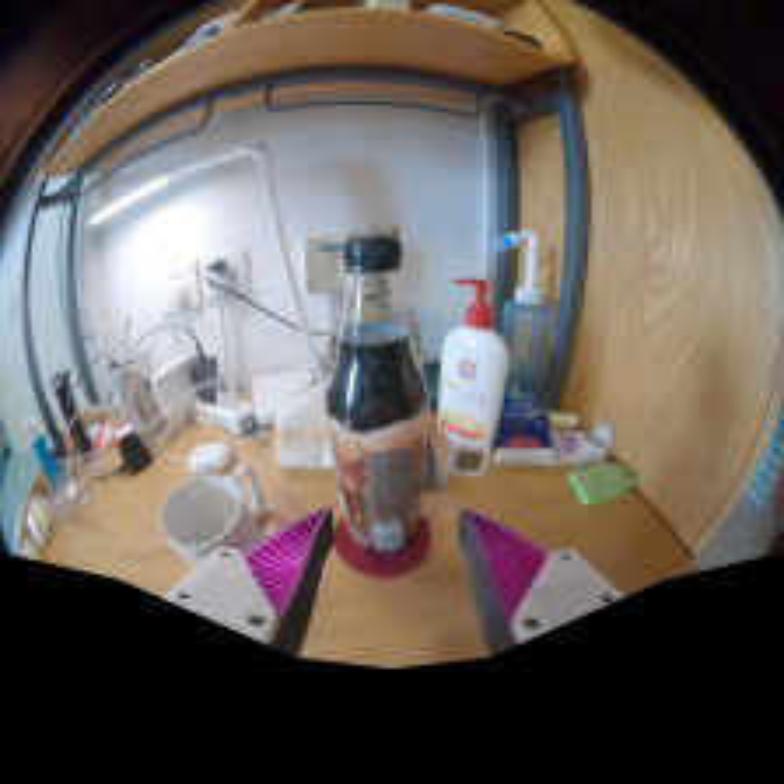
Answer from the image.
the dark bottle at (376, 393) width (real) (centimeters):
5.4
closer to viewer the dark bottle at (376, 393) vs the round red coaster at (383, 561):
dark bottle
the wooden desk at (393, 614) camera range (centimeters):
19.0
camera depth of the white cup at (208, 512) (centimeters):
23.3
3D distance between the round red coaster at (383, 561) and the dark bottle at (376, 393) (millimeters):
163
